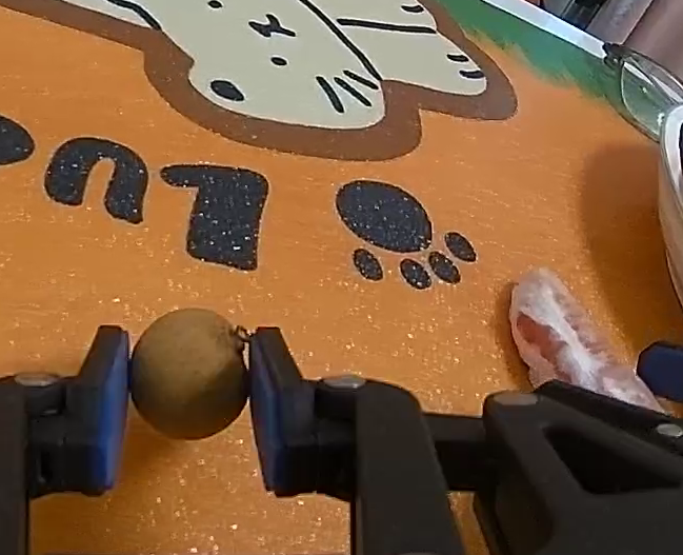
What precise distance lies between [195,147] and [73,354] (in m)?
0.09

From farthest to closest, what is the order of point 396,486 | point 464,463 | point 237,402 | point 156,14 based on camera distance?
1. point 156,14
2. point 237,402
3. point 464,463
4. point 396,486

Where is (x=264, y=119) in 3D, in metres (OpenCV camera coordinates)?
(-0.026, -0.055, 0.269)

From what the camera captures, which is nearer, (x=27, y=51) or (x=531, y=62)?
(x=27, y=51)

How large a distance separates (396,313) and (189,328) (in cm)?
10.7

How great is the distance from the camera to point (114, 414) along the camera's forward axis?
111 mm

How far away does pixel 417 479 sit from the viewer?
84mm

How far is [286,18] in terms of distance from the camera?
0.32 m

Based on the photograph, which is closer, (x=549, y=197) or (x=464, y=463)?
(x=464, y=463)

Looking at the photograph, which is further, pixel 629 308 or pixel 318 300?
pixel 629 308

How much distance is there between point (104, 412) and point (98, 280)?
97 millimetres

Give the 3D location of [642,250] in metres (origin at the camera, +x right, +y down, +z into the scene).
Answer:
(0.137, -0.008, 0.335)

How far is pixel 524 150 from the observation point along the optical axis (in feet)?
1.11

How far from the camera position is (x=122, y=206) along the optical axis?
0.21m

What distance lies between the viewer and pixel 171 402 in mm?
140

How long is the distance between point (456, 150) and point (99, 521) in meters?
0.21

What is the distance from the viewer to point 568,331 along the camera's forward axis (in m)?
0.26

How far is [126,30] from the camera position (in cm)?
26.5

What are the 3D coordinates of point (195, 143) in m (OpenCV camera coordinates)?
(-0.047, -0.043, 0.245)

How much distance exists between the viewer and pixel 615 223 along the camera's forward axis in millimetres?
337

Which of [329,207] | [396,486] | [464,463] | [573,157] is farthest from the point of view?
[573,157]

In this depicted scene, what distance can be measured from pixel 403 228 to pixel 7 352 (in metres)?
0.14

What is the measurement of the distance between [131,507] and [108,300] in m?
0.06
